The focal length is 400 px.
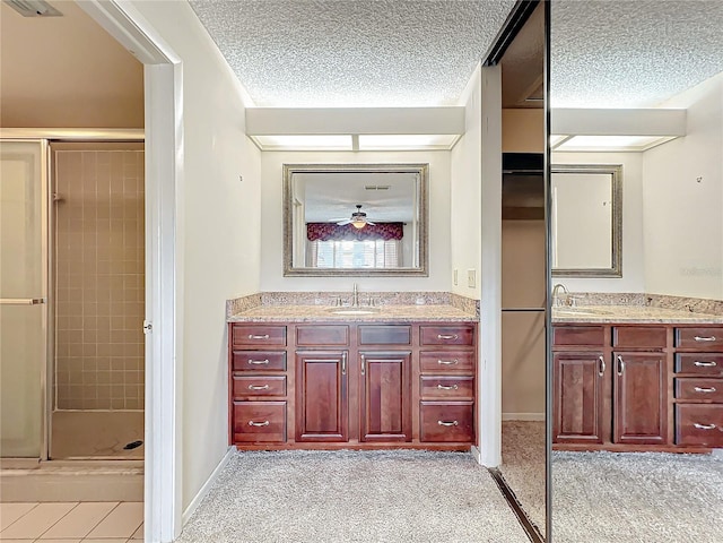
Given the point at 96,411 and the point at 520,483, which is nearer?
the point at 520,483

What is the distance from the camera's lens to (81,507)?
6.68 ft

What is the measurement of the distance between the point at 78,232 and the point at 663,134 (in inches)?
164

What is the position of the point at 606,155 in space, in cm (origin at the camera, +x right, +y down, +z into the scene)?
(150, -71, 246)

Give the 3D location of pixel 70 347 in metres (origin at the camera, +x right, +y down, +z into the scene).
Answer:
(-2.33, 0.61, 3.22)

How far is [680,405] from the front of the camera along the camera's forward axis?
2.39 meters

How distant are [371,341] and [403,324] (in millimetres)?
237

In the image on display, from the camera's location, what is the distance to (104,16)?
132cm

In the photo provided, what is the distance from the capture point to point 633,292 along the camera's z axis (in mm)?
2604

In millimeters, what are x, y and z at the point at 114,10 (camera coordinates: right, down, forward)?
(-813, -857, 1325)

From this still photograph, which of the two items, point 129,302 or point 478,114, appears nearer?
point 478,114

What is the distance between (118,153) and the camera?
318 centimetres

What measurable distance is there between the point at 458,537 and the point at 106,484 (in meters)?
1.78

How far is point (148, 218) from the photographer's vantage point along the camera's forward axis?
5.57ft

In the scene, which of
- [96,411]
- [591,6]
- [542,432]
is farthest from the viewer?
[96,411]

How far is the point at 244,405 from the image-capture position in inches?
101

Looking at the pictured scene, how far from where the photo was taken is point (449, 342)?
257 cm

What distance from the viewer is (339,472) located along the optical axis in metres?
2.35

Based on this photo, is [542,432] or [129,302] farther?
[129,302]

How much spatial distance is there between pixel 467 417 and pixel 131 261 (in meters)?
2.79

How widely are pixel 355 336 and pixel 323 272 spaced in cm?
85

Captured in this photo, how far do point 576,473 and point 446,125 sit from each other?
7.59 ft

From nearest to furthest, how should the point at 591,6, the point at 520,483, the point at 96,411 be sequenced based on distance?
the point at 591,6, the point at 520,483, the point at 96,411
